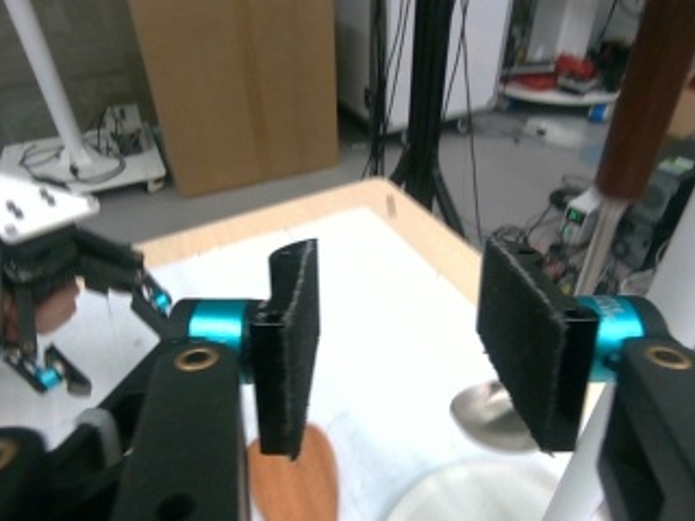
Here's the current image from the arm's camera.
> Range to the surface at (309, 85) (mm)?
approx. 1988 millimeters
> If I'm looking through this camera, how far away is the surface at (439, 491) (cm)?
approx. 37.7 centimeters
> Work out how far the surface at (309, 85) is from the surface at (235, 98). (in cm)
approx. 31.8 centimeters
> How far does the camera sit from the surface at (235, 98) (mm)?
approx. 1886 millimeters
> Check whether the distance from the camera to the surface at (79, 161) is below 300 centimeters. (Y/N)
Y
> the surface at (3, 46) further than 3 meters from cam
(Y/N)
N
